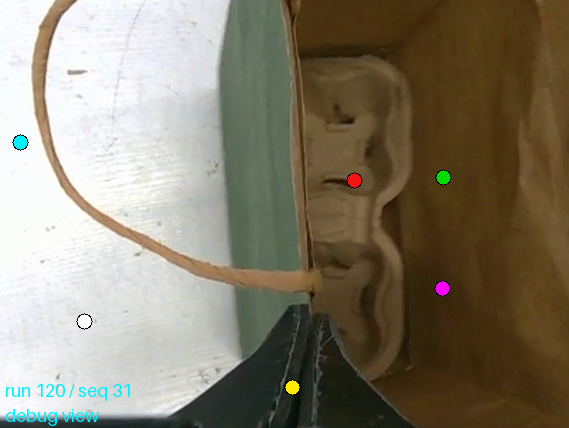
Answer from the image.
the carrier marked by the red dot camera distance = 36.1 cm
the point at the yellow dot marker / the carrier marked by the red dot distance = 27.9 cm
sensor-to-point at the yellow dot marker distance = 9.0 cm
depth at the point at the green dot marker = 30.4 cm
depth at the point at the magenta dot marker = 31.0 cm
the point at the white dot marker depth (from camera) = 38.9 cm
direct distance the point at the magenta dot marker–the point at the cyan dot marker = 29.3 cm
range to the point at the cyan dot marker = 39.1 cm
